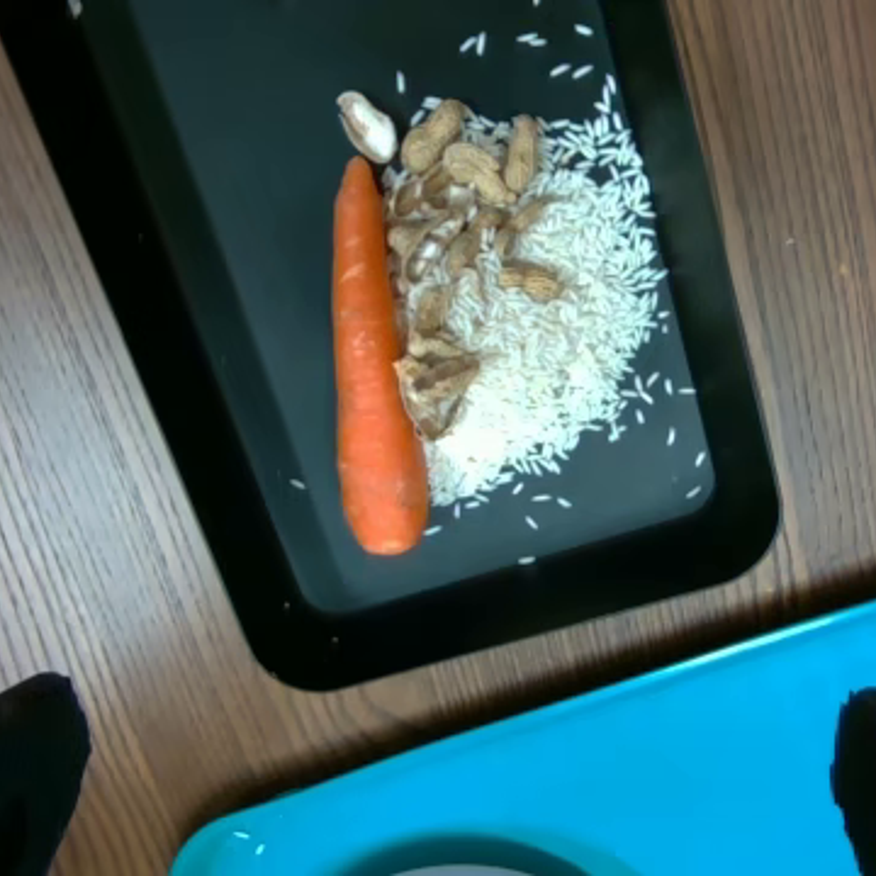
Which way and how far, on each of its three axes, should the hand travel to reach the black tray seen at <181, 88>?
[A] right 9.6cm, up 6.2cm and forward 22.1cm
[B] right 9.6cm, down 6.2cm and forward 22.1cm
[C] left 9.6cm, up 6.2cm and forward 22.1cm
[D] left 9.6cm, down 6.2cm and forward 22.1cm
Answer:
[C]
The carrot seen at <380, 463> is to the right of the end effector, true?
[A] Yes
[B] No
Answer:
[B]
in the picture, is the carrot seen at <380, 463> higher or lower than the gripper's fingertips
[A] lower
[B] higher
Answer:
[B]
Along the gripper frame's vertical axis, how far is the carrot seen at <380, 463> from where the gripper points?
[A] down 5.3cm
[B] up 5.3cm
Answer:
[A]
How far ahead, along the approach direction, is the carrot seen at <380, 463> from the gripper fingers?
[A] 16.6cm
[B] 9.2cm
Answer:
[A]
